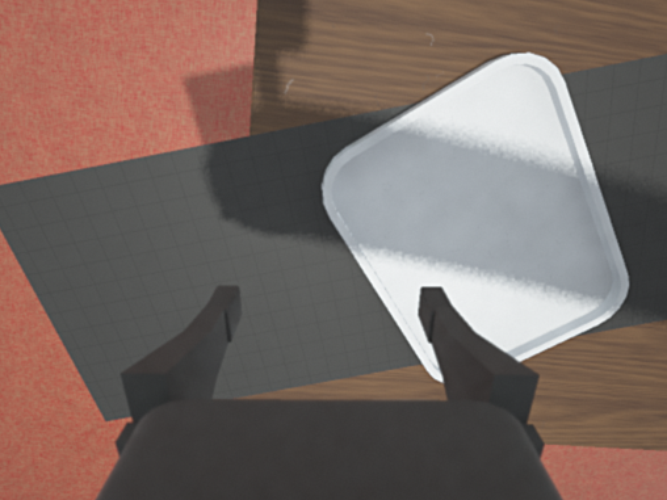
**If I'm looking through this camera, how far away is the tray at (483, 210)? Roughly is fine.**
24 cm

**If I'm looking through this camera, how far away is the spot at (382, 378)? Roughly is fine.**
31 cm

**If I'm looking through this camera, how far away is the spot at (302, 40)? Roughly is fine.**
19 cm

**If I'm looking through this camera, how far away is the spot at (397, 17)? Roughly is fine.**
19 cm

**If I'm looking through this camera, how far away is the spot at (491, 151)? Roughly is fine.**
23 cm

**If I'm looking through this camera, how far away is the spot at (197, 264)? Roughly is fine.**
25 cm

